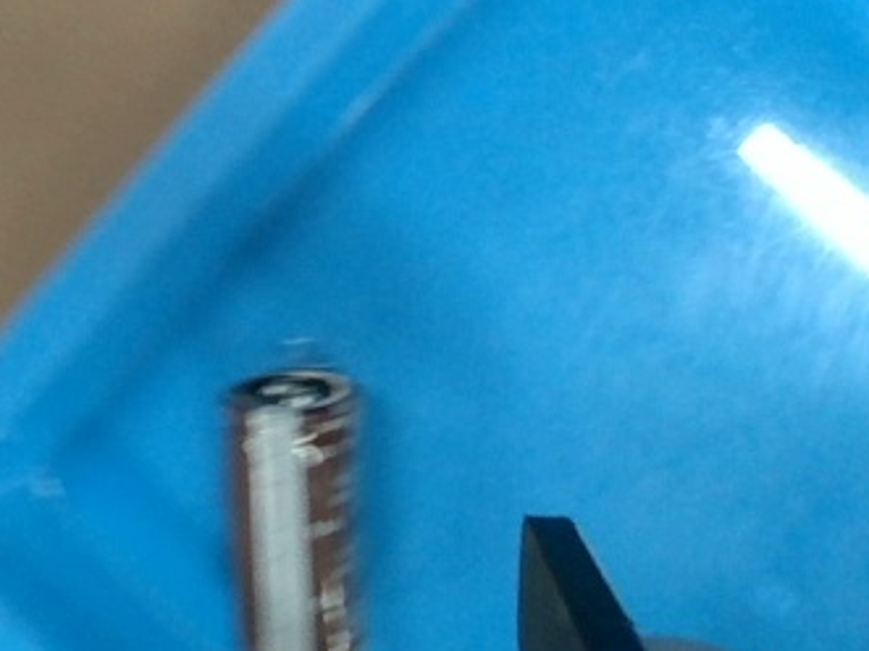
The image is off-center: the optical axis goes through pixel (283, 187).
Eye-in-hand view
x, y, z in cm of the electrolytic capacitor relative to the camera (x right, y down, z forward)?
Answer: (0.3, 7.1, 21.5)
